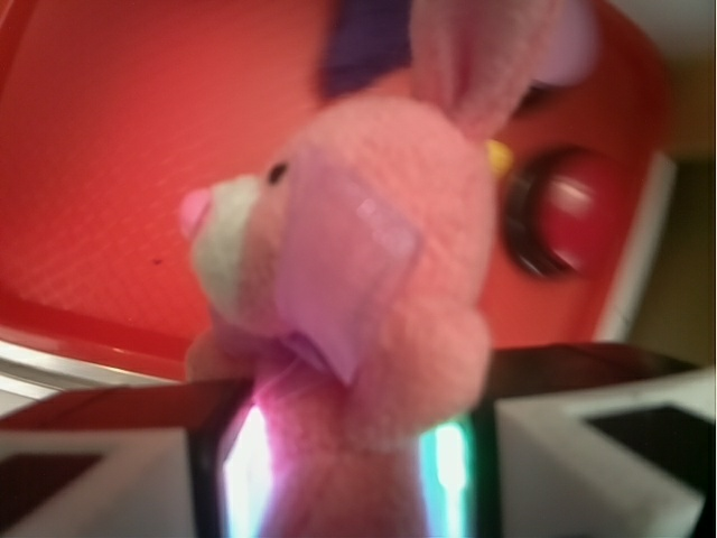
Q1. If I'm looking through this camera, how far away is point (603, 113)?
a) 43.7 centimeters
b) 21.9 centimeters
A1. b

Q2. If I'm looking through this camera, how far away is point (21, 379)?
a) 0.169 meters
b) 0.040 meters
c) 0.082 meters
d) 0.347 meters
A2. a

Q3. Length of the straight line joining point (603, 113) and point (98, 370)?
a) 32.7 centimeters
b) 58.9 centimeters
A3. a

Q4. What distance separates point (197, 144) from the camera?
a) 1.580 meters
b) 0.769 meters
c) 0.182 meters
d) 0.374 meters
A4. c

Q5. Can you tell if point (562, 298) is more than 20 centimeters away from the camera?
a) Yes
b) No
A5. a

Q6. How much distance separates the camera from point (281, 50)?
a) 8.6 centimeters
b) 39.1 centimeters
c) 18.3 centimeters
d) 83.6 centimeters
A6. c

